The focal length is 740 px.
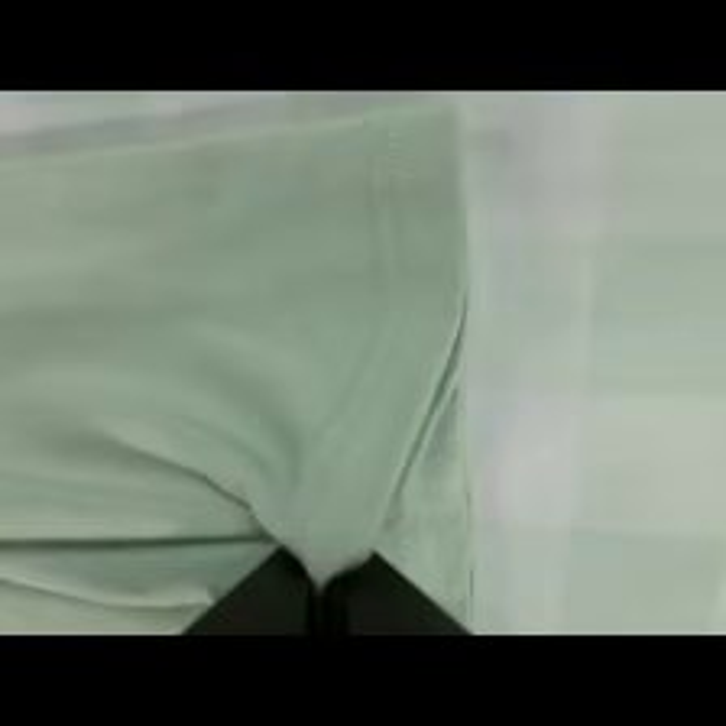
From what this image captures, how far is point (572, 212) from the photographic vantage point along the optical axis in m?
0.191

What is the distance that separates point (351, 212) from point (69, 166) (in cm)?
8.7

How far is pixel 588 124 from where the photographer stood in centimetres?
18.4

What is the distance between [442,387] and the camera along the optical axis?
0.215 m

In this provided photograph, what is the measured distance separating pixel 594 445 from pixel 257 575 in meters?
0.107

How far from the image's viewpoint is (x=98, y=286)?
0.229m

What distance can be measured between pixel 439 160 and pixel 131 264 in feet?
0.315

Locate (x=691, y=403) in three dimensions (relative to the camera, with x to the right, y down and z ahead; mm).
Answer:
(100, 0, 199)

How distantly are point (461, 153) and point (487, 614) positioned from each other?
0.460 ft

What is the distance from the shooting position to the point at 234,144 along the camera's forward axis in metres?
0.209

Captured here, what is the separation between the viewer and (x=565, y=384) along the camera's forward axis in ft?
0.674

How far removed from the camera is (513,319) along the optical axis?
20.3 centimetres

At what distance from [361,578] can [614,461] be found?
0.305 ft

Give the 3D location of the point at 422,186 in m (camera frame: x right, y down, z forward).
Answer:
(0.029, -0.059, 0.200)

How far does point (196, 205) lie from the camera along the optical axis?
218mm

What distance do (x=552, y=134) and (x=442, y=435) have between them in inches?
3.41

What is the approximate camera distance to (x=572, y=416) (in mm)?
208

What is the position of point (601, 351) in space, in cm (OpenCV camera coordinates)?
(7.7, -1.4, 20.0)
